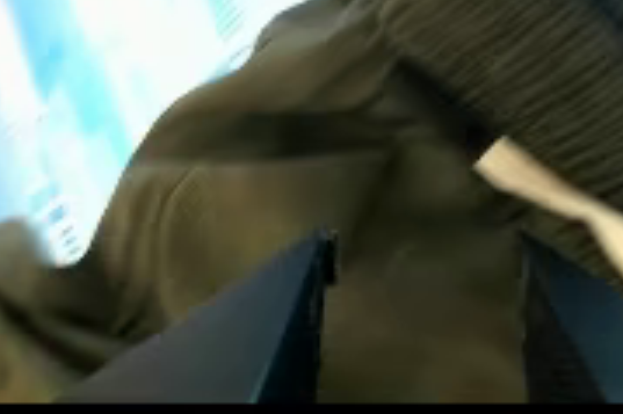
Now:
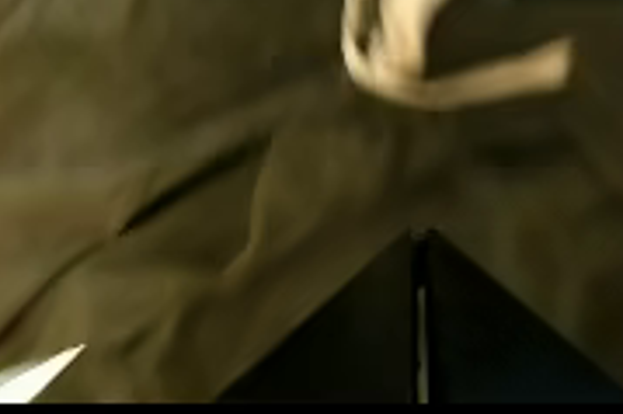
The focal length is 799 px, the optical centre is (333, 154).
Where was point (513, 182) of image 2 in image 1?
out of view
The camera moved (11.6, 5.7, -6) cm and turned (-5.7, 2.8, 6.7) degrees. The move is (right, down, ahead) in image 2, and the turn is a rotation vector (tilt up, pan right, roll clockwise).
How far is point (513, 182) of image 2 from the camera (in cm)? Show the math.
In image 1: out of view, so can't triangulate
Depth ≈ 28.2 cm
